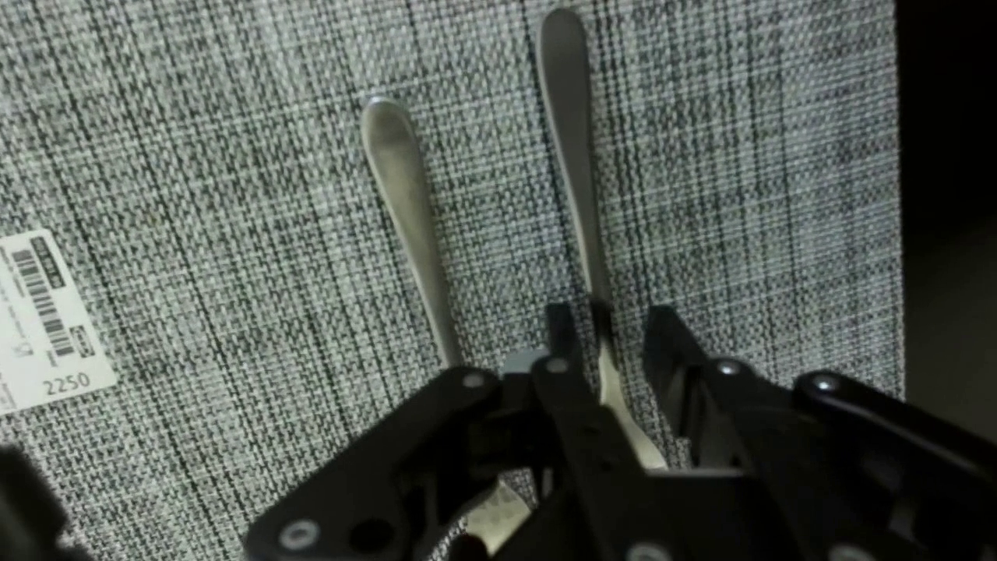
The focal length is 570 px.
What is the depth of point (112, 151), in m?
0.140
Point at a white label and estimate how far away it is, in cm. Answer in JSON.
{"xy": [53, 359], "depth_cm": 15.1}
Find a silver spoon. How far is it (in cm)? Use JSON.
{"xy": [562, 53], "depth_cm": 14.8}
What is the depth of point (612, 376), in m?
0.173
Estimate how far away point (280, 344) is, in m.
0.158
